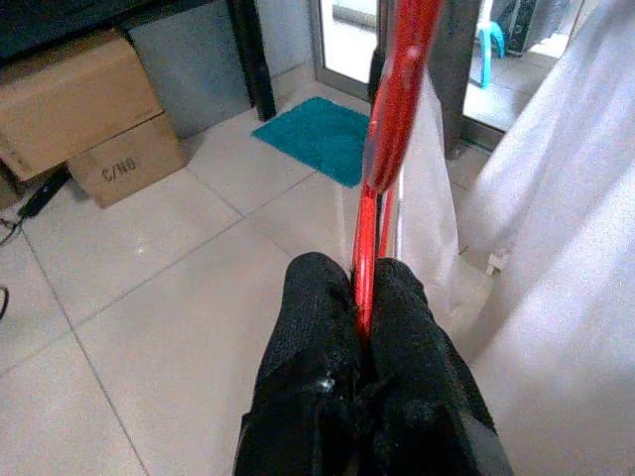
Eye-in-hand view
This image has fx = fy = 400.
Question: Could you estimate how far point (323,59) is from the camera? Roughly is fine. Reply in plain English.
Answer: Roughly 1.58 m.

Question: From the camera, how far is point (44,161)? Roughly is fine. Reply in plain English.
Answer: Around 1.09 m.

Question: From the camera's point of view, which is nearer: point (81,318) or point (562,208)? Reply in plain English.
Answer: Point (562,208) is closer.

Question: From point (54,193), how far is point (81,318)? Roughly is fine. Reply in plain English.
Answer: Estimated: 0.57 m.

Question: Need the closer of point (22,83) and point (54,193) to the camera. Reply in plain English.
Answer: Point (22,83), it seems.

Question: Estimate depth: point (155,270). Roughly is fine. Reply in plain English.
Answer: 1.09 m, roughly.

